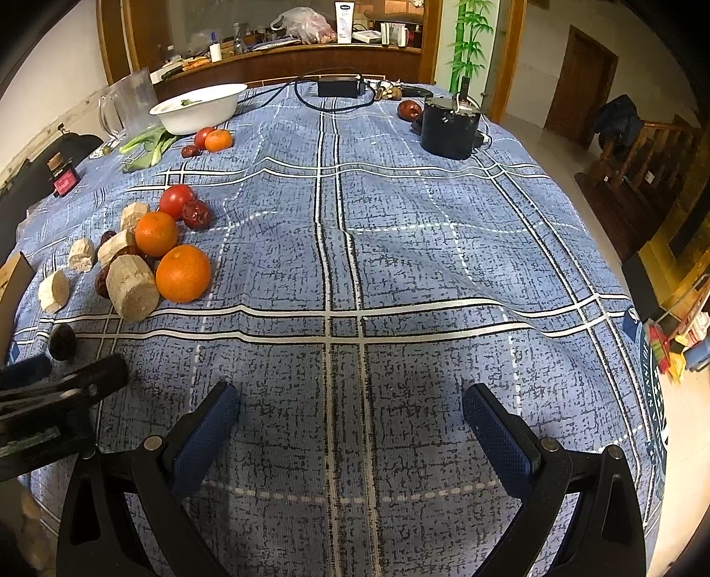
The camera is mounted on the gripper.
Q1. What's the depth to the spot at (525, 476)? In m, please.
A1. I'd estimate 0.054 meters.

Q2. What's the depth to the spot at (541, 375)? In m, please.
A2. Depth: 0.102 meters.

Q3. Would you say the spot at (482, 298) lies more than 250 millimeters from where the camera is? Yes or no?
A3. No.

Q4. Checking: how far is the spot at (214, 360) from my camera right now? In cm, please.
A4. Roughly 11.9 centimeters from the viewpoint.

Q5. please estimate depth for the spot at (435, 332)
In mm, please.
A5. Somewhere near 124 millimeters.

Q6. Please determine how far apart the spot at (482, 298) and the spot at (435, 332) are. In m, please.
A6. Close to 0.029 meters.

